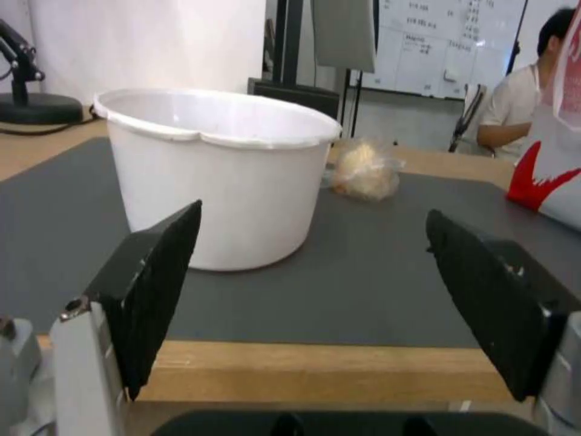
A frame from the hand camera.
How far is the knotted bag at [362, 172] from me, looking through this camera?
1: 41 cm 2: 21 cm

1

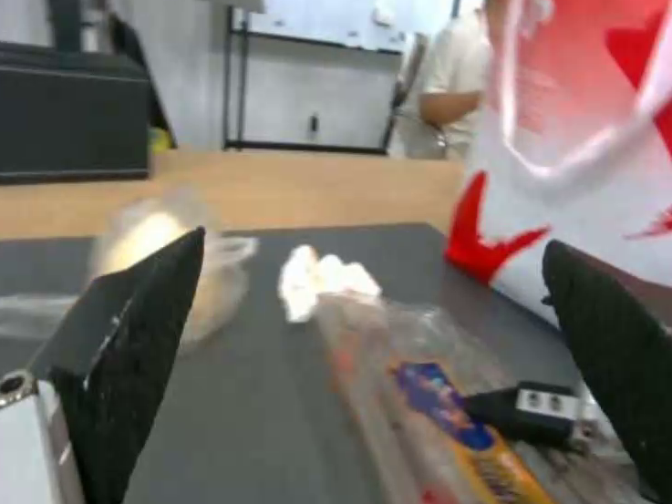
How far is point [83, 175] from me, looking through this camera?
1: 105 cm 2: 48 cm 3: 230 cm

2

